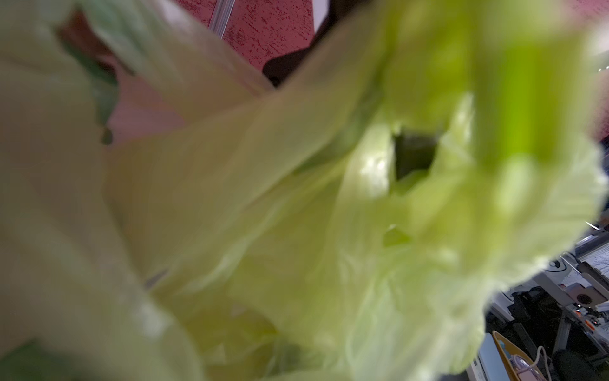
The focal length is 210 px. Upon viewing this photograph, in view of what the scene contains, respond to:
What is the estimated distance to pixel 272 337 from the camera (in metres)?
0.071

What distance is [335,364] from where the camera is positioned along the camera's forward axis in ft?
0.203

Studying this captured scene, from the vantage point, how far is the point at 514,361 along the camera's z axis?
2.747 feet

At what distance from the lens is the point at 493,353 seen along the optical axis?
2.062ft

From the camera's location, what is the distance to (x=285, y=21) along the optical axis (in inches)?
24.76
